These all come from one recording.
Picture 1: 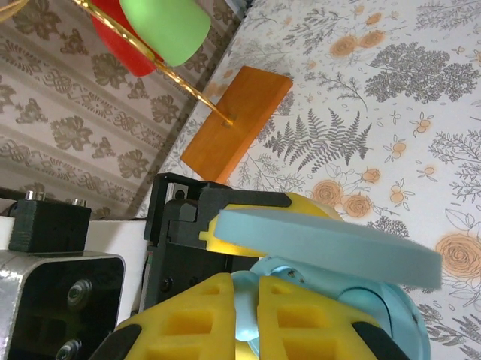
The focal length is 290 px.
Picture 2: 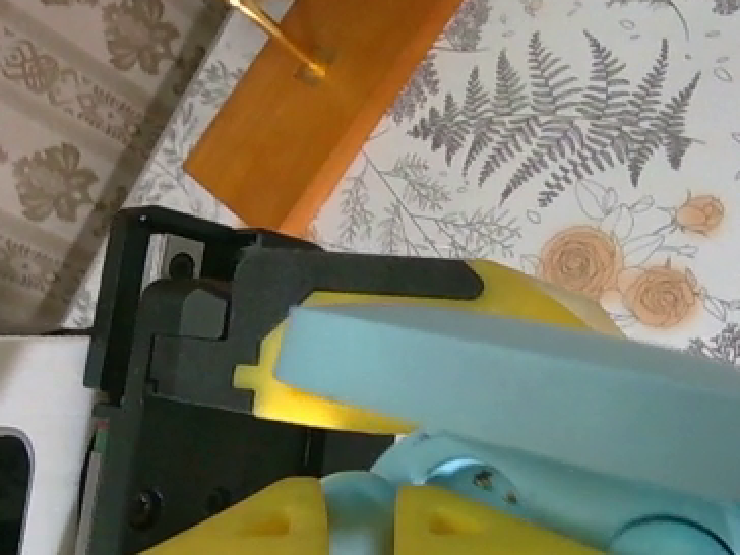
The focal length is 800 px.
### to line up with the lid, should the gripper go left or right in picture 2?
Right

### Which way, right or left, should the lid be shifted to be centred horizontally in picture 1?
Left

